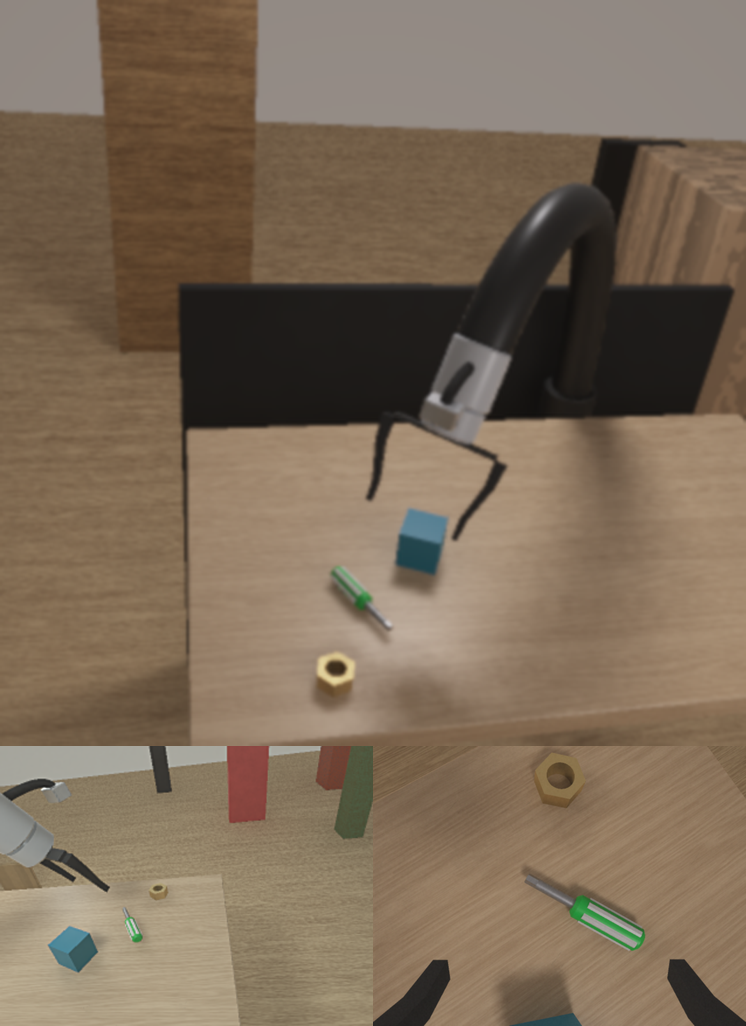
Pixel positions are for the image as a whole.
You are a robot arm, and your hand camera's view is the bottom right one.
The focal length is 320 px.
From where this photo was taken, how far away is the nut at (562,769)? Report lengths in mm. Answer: 284 millimeters
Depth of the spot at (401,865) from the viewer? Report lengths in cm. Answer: 26.4 centimeters
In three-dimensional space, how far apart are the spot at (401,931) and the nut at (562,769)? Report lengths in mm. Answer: 195 millimeters
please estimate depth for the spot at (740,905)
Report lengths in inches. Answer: 11.7 inches
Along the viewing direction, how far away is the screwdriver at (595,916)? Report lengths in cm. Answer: 25.6 centimeters
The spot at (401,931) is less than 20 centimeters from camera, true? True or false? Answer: false
